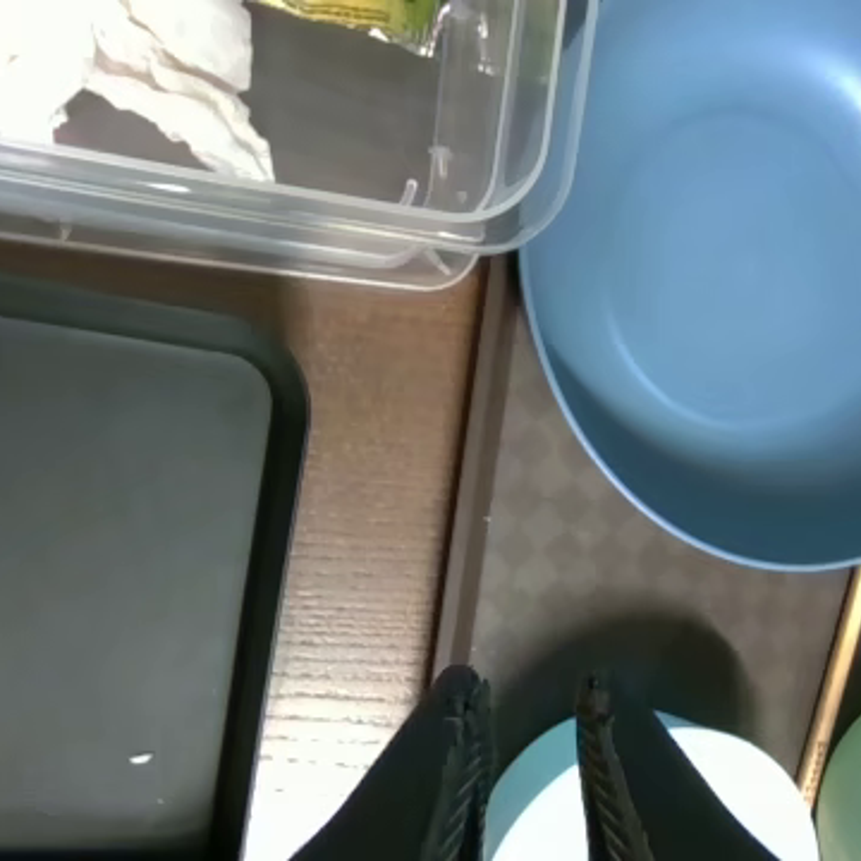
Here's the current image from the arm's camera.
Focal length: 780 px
**Give the horizontal offset in the image from the fingertips to the brown serving tray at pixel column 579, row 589.
(A) 2 centimeters to the left (B) 2 centimeters to the right**
(B) 2 centimeters to the right

**Say the depth of the brown serving tray.
(A) 47 centimeters (B) 28 centimeters**
(B) 28 centimeters

